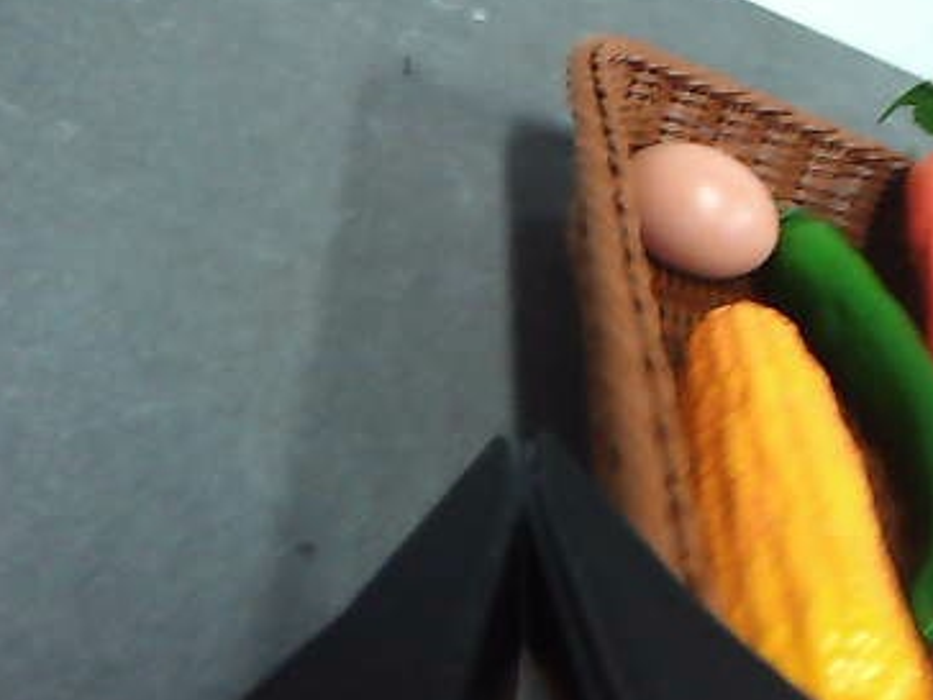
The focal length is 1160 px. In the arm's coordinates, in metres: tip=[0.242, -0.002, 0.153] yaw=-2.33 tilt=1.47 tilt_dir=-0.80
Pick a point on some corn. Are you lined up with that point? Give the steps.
Corn: at (798, 521)
Going straight down, the gripper lands: below the picture
Gap right in the picture: about 0.097 m
Gap up in the picture: about 0.106 m
Picture right, in the arm's axes = (cos(yaw), sin(yaw)) = (cos(-2.33), sin(-2.33)) = (-0.688, -0.725)
Picture up, in the arm's axes = (-sin(yaw), cos(yaw)) = (0.725, -0.688)
Move = gap right * picture right + gap up * picture up = 0.097 * (-0.688, -0.725) + 0.106 * (0.725, -0.688) = (0.010, -0.143) m
New position = tip + move = (0.242, -0.002) + (0.010, -0.143) = (0.252, -0.145) m
Distance to move = sqrt(0.010^2 + (-0.143)^2) = 0.143 m
Lined up (within 0.02 m)? 0.143 >= 0.02, so no
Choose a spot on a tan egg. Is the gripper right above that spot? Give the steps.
Tan egg: at (703, 208)
Going straight down, the gripper lands: below the picture
Gap right in the picture: about 0.096 m
Gap up in the picture: about 0.258 m
Picture right, in the arm's axes = (cos(yaw), sin(yaw)) = (cos(-2.33), sin(-2.33)) = (-0.688, -0.725)
Picture up, in the arm's axes = (-sin(yaw), cos(yaw)) = (0.725, -0.688)
Move = gap right * picture right + gap up * picture up = 0.096 * (-0.688, -0.725) + 0.258 * (0.725, -0.688) = (0.121, -0.247) m
New position = tip + move = (0.242, -0.002) + (0.121, -0.247) = (0.363, -0.249) m
Distance to move = sqrt(0.121^2 + (-0.247)^2) = 0.275 m
Lined up (within 0.02 m)? 0.275 >= 0.02, so no
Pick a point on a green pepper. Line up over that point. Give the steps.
Green pepper: at (888, 380)
Going straight down, the gripper lands: below the picture
Gap right in the picture: about 0.164 m
Gap up in the picture: about 0.215 m
Picture right, in the arm's axes = (cos(yaw), sin(yaw)) = (cos(-2.33), sin(-2.33)) = (-0.688, -0.725)
Picture up, in the arm's axes = (-sin(yaw), cos(yaw)) = (0.725, -0.688)
Move = gap right * picture right + gap up * picture up = 0.164 * (-0.688, -0.725) + 0.215 * (0.725, -0.688) = (0.043, -0.267) m
New position = tip + move = (0.242, -0.002) + (0.043, -0.267) = (0.285, -0.269) m
Distance to move = sqrt(0.043^2 + (-0.267)^2) = 0.270 m
Already lined up (within 0.02 m)? 0.270 >= 0.02, so no
